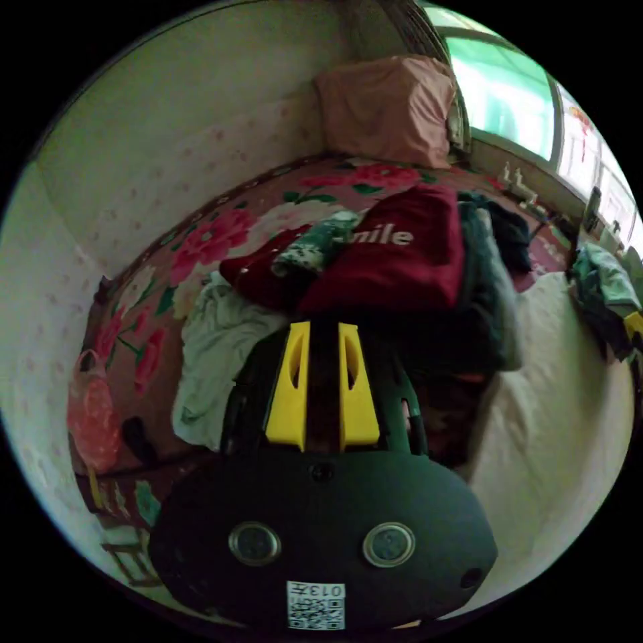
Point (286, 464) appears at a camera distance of 1.9 in.
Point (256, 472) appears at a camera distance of 1.7 in.
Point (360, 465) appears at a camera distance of 1.8 in.
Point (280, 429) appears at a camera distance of 2.5 in.
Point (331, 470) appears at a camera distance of 1.8 in.
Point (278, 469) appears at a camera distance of 1.8 in.
